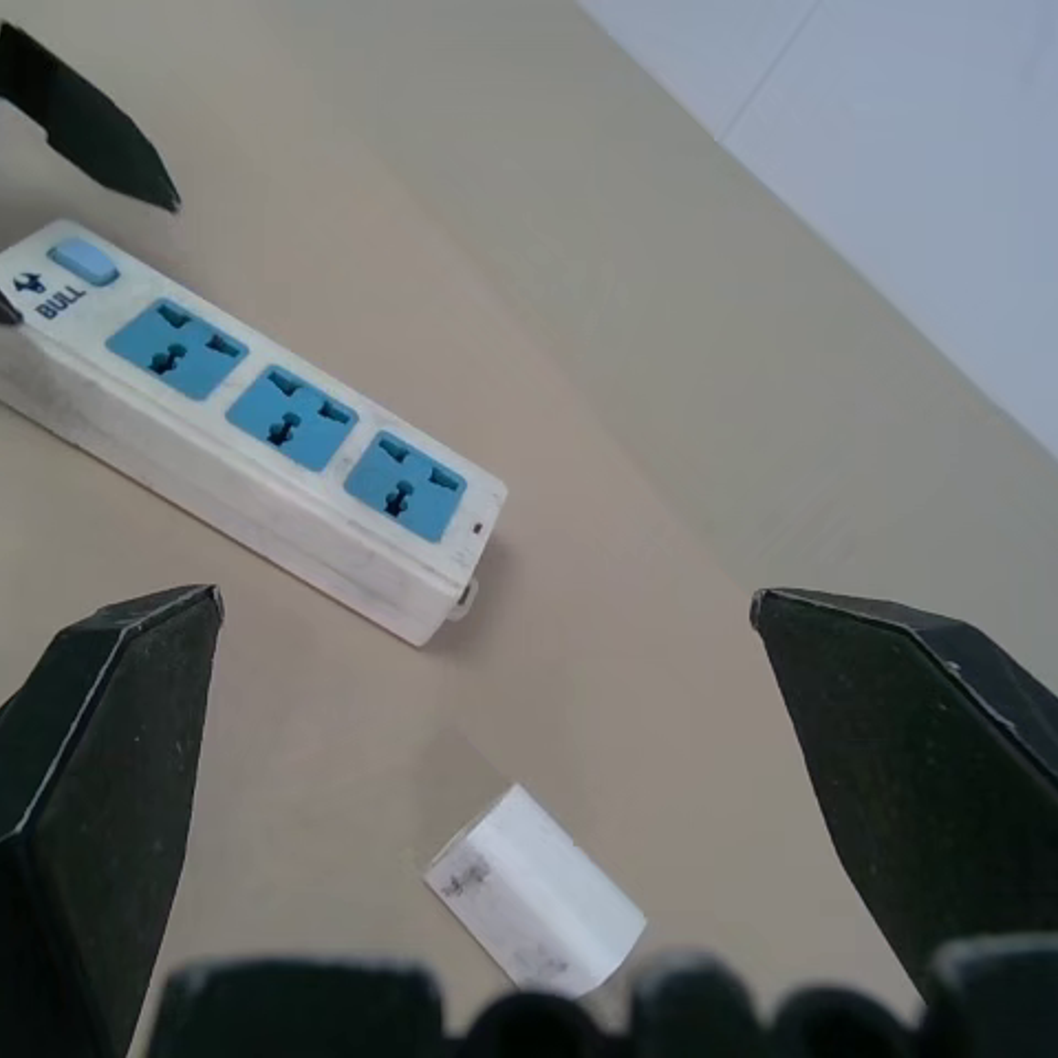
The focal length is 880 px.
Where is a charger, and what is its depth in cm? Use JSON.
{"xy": [534, 904], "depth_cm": 20.6}
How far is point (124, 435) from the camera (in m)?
0.257
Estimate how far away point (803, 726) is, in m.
0.093
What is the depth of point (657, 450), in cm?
40.1
